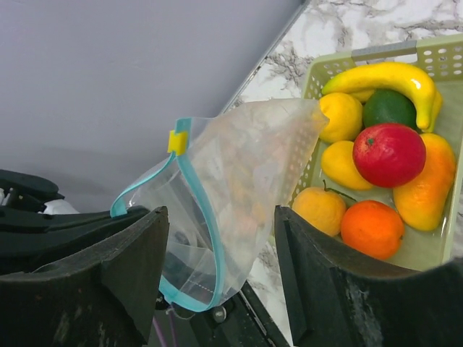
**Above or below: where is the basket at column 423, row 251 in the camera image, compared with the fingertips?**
below

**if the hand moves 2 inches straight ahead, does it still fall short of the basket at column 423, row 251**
yes

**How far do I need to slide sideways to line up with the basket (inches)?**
right: 9.7

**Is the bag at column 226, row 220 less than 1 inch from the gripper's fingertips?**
no

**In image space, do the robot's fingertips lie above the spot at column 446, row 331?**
yes

